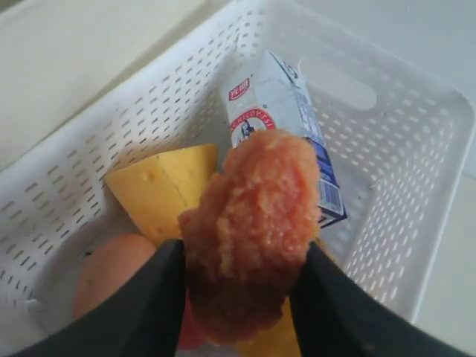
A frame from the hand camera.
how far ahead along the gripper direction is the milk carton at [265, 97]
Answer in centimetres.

about 10.7 centimetres

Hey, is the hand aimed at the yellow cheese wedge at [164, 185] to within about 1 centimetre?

no

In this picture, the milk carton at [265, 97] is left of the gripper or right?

right

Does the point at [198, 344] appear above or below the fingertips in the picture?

below

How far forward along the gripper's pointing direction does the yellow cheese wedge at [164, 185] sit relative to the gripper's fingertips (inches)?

about 2.3 inches

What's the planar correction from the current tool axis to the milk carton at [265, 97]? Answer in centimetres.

1.6 centimetres right and 3.7 centimetres up

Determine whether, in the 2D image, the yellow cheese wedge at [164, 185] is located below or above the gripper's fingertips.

above

